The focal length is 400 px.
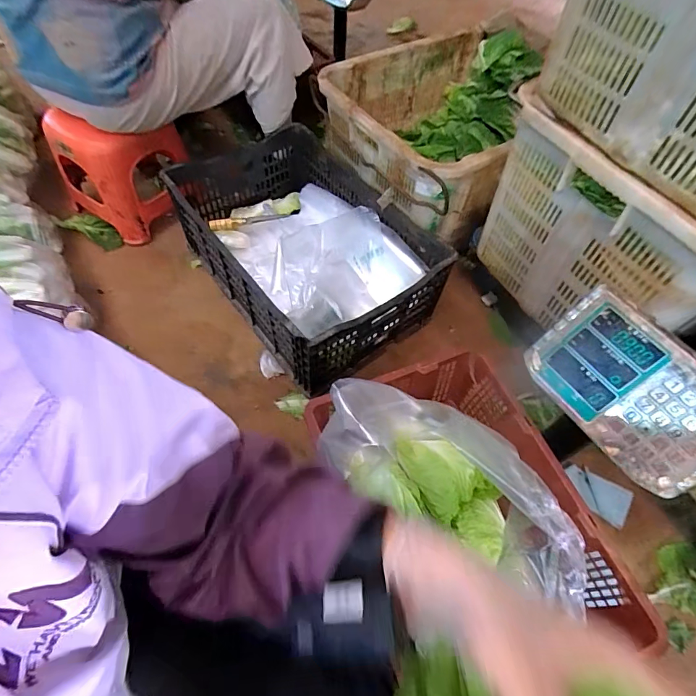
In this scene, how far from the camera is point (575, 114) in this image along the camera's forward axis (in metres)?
0.59

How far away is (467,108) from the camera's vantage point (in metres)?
1.16

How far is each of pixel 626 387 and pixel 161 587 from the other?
562 millimetres

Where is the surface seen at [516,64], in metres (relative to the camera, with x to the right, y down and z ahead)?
(0.444, -0.747, 1.065)

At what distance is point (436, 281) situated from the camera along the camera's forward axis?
87.4 cm

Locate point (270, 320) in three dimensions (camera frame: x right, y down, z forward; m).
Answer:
(-0.159, -0.058, 0.837)

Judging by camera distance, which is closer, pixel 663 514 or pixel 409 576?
pixel 409 576

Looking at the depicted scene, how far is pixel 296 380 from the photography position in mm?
911

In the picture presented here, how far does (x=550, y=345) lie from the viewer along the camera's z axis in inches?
22.84

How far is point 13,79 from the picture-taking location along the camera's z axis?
4.162 feet

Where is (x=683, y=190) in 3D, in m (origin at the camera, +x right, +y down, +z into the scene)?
(0.420, -0.197, 0.507)

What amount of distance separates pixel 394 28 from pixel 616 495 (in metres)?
2.22

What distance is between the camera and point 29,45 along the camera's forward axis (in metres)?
0.81

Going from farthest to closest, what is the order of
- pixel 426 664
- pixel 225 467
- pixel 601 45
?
1. pixel 601 45
2. pixel 225 467
3. pixel 426 664

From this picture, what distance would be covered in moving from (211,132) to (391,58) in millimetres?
675

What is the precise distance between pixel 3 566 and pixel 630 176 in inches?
28.83

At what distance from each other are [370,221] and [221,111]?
0.79 meters

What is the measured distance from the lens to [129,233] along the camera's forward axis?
1.10 meters

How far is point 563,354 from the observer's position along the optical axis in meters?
0.57

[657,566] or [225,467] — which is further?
[657,566]

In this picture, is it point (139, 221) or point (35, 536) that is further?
point (139, 221)

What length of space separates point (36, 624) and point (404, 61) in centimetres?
126.8

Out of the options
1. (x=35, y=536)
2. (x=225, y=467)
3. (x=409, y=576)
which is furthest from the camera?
(x=225, y=467)
